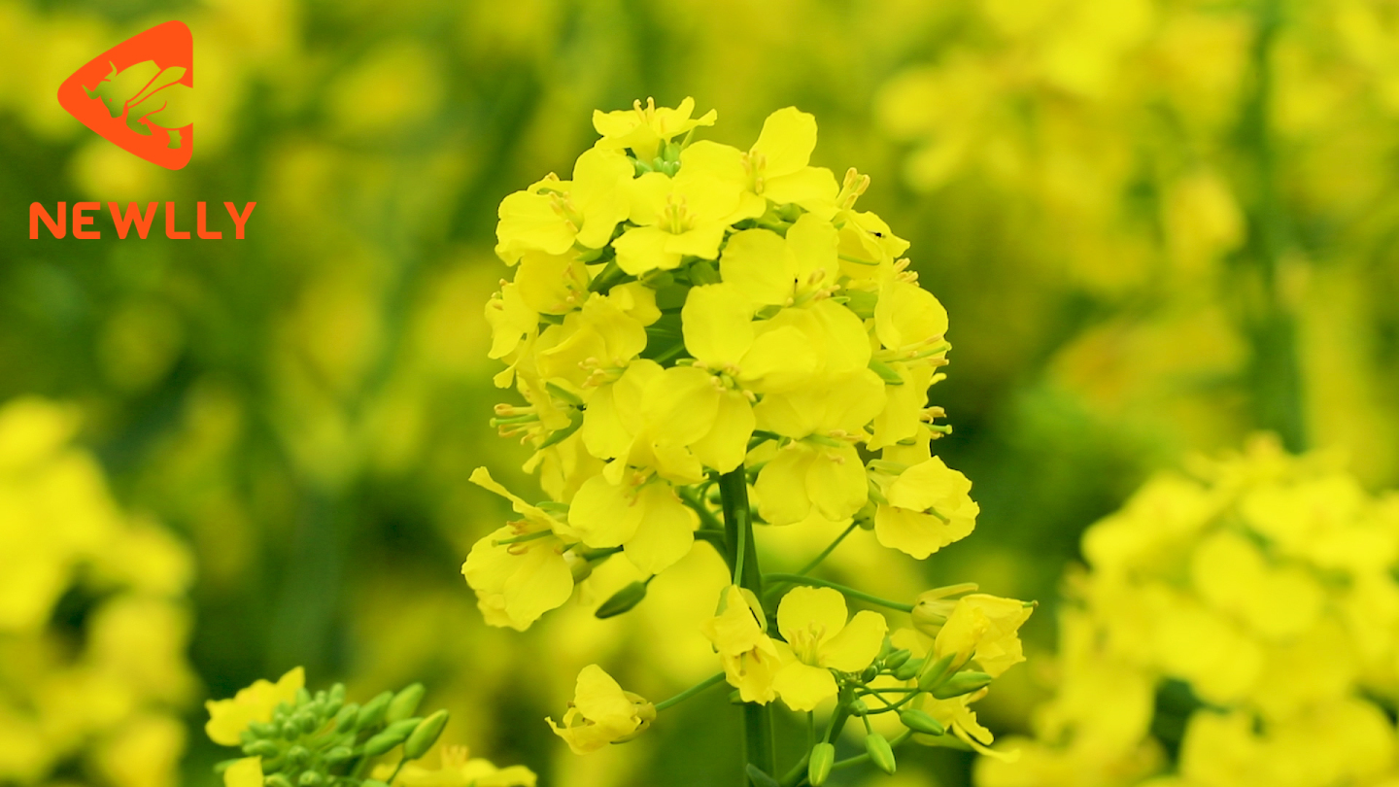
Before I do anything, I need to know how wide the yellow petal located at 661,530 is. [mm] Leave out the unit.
8

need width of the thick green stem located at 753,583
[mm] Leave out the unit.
5

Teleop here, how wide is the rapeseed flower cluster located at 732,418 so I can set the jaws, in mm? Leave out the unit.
79

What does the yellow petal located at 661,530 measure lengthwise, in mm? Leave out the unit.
13

